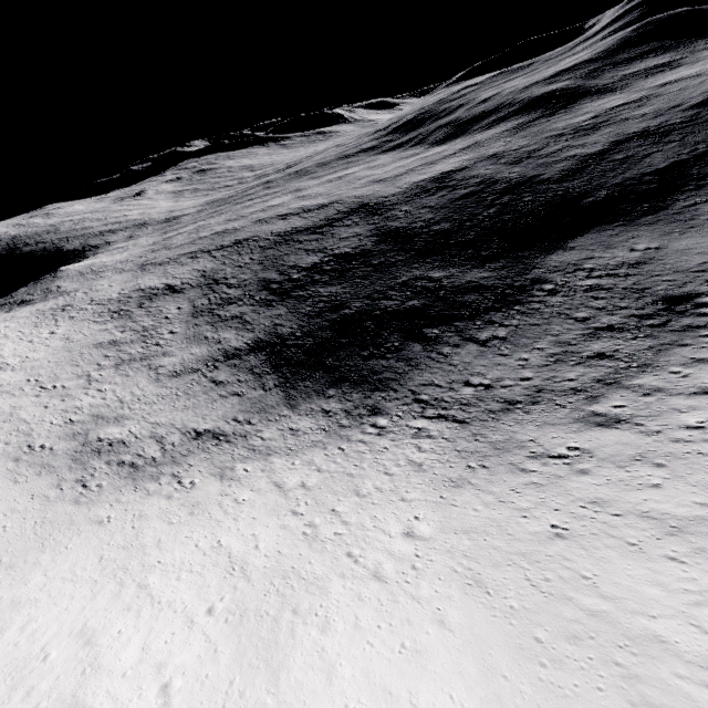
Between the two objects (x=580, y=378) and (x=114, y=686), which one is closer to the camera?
(x=114, y=686)

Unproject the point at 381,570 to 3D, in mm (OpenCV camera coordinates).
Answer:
(1395, 11131, 18219)

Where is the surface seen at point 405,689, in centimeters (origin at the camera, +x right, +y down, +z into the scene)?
(183, 1195, 1260)

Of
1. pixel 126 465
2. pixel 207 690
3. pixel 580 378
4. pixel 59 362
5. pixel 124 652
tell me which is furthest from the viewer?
pixel 59 362

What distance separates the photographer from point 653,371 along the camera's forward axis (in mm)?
24156

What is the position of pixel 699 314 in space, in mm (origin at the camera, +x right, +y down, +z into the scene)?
(25574, -2905, 26188)

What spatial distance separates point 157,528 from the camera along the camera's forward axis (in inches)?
1009

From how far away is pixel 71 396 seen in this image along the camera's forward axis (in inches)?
1587

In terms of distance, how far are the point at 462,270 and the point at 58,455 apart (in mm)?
48131

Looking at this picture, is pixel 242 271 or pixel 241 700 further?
pixel 242 271

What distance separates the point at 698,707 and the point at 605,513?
310 inches

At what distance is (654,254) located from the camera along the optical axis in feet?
111

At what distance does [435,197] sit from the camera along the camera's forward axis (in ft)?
218

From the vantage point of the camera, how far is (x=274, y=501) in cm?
2588

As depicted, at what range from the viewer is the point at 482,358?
108 feet

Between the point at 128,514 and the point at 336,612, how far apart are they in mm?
19749

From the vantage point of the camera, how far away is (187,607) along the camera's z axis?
60.0 ft

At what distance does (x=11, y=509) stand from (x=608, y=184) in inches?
2821

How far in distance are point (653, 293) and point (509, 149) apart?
185ft

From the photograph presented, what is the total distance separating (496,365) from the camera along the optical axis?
31766 millimetres

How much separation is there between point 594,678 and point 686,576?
581 centimetres

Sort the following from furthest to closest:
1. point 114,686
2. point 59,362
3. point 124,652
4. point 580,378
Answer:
point 59,362, point 580,378, point 124,652, point 114,686

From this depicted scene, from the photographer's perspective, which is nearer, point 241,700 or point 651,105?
point 241,700
